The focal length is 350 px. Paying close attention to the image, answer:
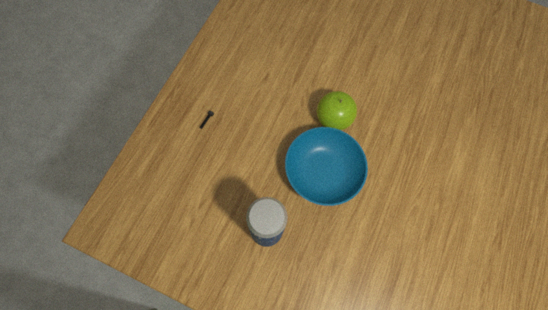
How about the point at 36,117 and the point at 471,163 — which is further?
the point at 36,117

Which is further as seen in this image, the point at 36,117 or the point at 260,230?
the point at 36,117

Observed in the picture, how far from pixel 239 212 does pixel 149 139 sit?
20.7cm

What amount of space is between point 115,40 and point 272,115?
1.393 metres

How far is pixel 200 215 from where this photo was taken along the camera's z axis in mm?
576

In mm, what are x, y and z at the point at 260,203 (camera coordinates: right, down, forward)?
(-17, 62, 450)

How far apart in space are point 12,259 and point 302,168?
4.437 ft

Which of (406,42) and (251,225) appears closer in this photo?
(251,225)

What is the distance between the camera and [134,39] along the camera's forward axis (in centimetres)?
170.2

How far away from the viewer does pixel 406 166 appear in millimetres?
613

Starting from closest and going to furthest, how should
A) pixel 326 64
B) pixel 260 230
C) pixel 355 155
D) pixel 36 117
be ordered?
pixel 260 230, pixel 355 155, pixel 326 64, pixel 36 117

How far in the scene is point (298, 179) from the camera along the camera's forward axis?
58.8cm

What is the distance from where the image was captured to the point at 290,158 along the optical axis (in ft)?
1.921

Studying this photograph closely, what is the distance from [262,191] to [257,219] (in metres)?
0.151

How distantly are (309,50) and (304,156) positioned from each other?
0.224 m

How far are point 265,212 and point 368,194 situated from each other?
0.742ft

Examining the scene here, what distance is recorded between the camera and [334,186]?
23.37 inches

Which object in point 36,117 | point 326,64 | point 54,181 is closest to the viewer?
point 326,64

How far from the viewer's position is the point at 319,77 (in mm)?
669

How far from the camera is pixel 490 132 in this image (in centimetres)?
63.9

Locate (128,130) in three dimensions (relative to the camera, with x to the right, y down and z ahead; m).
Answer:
(-0.643, -0.107, 1.542)

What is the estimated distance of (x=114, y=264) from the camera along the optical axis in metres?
0.548

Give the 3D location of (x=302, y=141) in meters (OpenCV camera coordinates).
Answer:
(0.048, -0.024, 0.597)
